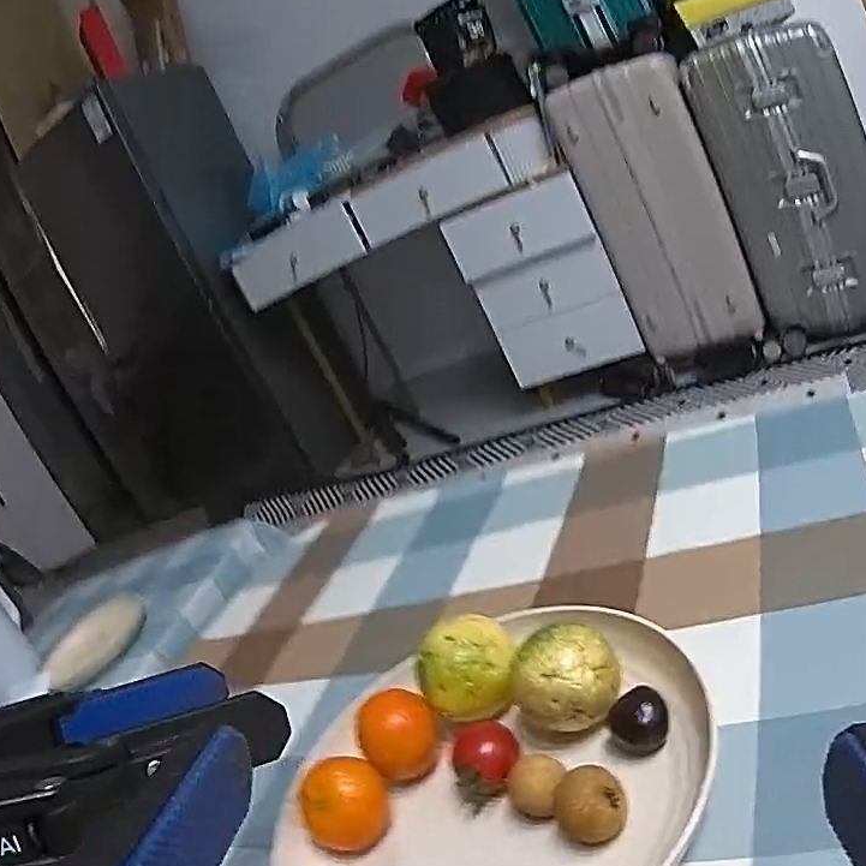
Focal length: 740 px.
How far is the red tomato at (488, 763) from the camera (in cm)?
32.0
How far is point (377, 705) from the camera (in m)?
0.330
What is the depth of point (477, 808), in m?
0.309
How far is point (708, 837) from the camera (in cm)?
25.4
